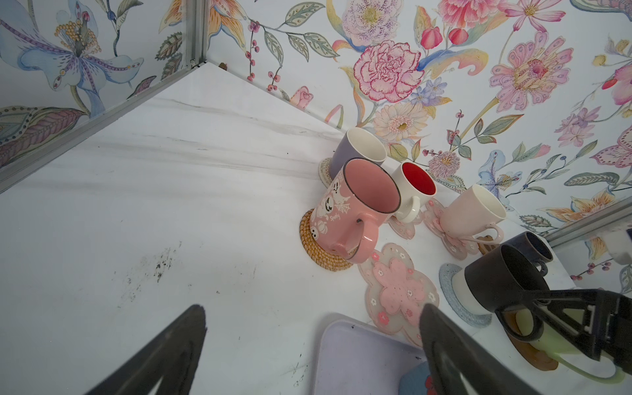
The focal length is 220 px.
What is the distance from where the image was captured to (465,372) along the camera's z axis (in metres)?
0.069

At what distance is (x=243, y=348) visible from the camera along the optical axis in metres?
0.234

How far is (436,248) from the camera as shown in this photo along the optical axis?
0.465 meters

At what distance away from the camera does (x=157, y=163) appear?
32.2 centimetres

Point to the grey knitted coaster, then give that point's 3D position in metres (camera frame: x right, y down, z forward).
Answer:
(448, 290), at (0.246, 0.167, 0.402)

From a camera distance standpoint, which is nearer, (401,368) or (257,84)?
(401,368)

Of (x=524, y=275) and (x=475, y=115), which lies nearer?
(x=524, y=275)

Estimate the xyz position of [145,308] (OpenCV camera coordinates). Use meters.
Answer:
(-0.167, 0.109, 0.222)

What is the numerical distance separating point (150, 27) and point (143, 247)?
1.321 feet

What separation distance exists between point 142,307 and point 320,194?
0.947 ft

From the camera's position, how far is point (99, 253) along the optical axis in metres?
0.233

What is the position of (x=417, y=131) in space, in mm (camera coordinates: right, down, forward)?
(288, -157, 612)

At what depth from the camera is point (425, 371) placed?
24.7 cm

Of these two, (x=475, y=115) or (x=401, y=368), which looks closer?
(x=401, y=368)

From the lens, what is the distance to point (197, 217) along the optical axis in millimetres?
298

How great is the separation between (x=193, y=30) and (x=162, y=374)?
2.114 feet

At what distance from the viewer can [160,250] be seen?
0.844 feet

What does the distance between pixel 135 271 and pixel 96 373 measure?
8.1cm
